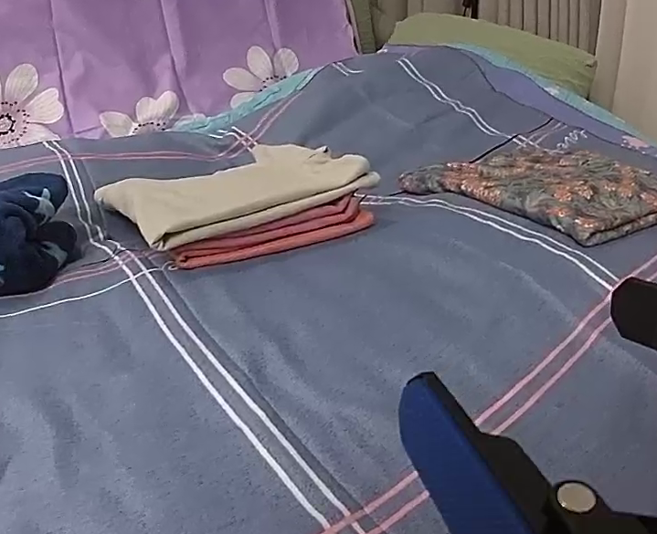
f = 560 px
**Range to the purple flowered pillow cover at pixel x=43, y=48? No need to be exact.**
Somewhere near 94 centimeters.

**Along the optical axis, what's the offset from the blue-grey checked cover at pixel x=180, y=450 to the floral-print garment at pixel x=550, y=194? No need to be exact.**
Just about 22 centimeters.

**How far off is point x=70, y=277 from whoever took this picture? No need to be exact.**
About 45 centimeters from the camera.

